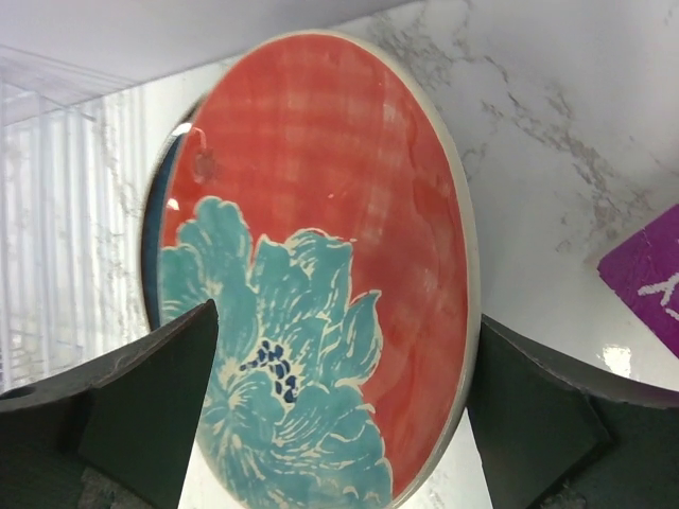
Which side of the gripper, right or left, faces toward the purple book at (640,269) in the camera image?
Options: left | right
right
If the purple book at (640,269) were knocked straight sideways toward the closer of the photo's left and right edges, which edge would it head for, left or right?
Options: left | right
right
